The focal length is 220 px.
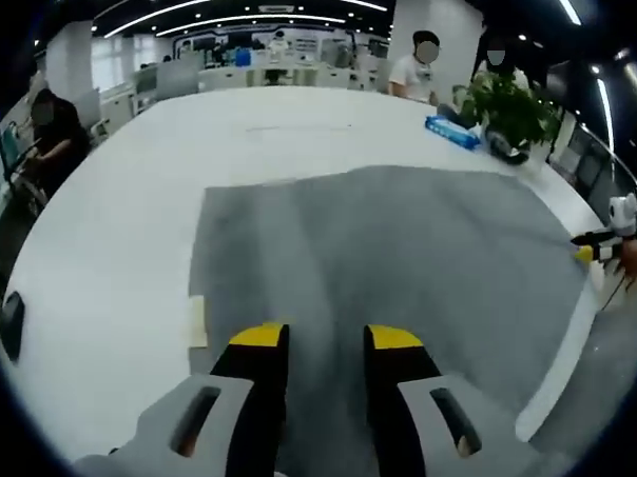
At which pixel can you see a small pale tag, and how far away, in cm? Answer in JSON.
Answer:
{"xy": [198, 323], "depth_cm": 13.0}

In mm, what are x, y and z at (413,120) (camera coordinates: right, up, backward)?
(302, 372, -591)

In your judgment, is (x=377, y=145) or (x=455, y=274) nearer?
(x=455, y=274)

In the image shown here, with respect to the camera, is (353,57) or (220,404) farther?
(353,57)

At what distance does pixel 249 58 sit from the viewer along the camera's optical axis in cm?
215.6

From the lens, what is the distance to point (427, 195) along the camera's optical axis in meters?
0.269

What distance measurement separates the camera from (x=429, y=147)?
0.415m

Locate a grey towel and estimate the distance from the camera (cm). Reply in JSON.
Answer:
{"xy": [387, 261], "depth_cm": 18.5}

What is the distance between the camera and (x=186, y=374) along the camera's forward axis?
104 millimetres

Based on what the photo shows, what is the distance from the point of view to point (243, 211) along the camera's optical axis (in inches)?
8.42

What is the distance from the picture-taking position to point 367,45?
3.624 m

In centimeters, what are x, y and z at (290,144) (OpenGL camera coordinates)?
(-4.5, 15.0, -33.5)

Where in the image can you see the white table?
[114,230]

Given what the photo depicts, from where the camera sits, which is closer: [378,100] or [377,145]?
[377,145]

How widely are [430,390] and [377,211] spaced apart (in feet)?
0.645

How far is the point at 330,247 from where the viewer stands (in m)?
0.191

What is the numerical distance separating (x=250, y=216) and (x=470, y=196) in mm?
317

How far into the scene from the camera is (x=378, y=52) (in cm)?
358.5

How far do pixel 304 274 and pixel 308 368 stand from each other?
7.2cm

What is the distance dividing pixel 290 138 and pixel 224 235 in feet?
0.787
